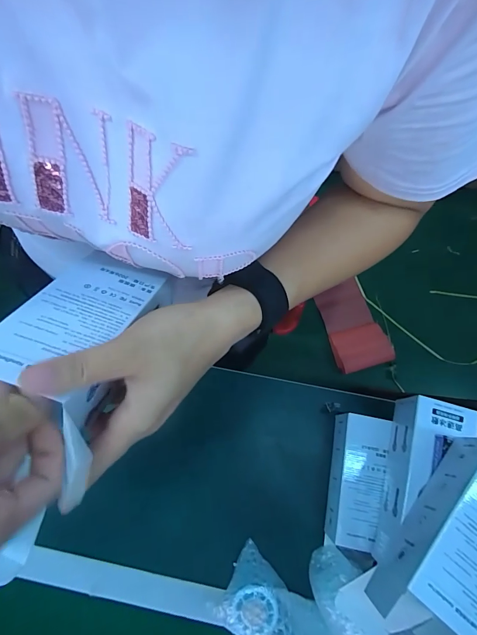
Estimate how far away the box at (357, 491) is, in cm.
47.5
